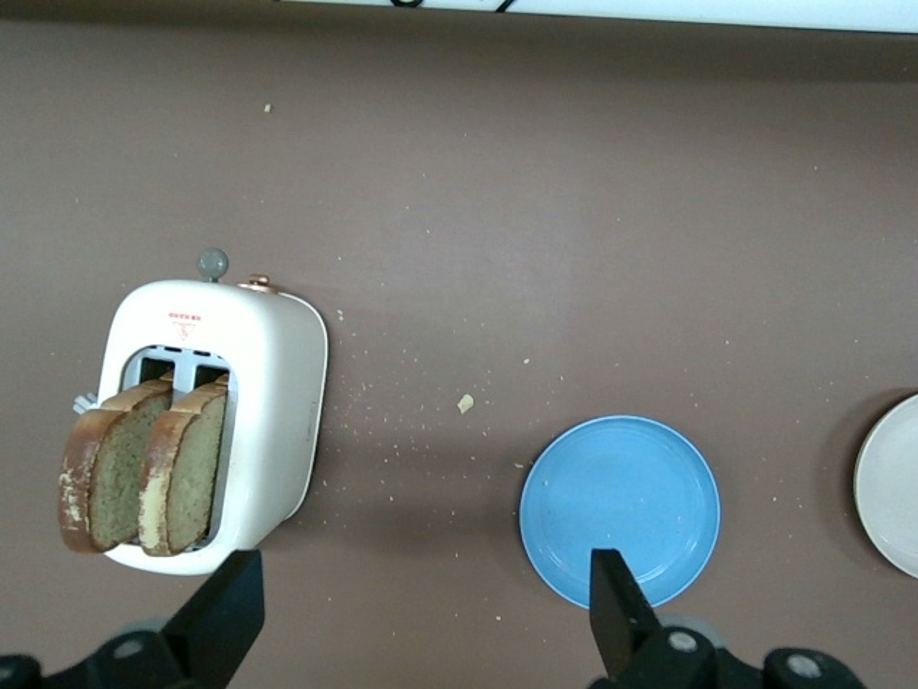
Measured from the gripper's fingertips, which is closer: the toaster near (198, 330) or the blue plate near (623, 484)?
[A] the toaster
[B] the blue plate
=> [A] the toaster
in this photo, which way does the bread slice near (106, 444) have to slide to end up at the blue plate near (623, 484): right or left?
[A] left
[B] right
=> [B] right
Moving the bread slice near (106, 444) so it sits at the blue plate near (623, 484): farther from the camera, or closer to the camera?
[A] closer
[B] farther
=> [B] farther
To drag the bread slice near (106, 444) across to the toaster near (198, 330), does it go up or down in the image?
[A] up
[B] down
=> [A] up
